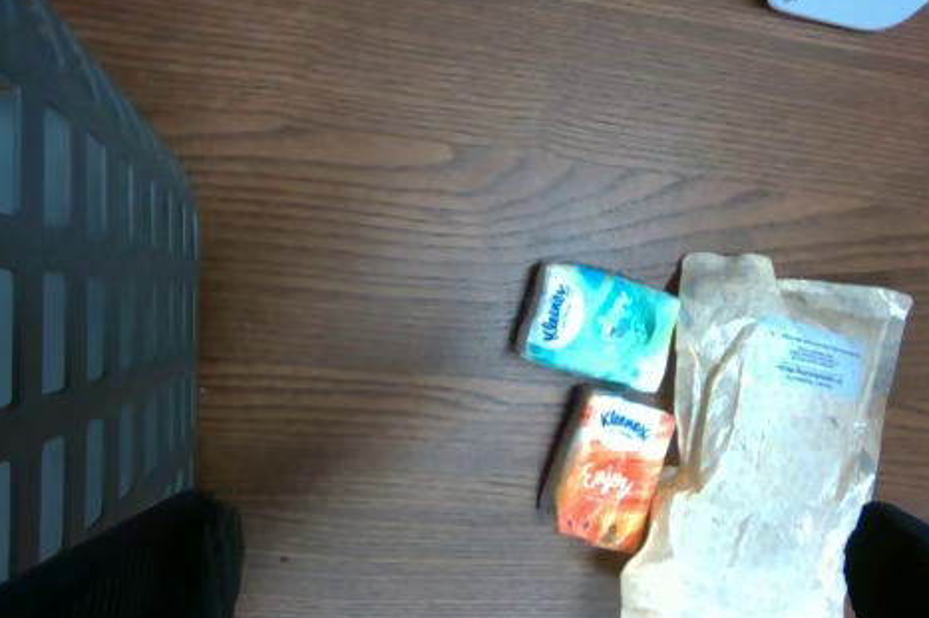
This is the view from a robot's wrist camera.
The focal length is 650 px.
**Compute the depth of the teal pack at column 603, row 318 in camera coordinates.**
The camera is 33 centimeters from the teal pack at column 603, row 318.

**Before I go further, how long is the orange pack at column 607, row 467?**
About 7 centimeters, I think.

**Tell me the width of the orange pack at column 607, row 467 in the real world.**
Probably around 5 centimeters.

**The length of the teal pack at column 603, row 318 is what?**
Probably 7 centimeters.

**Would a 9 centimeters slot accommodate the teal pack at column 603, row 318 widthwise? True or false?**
true

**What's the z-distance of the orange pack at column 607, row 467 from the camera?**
Close to 33 centimeters.

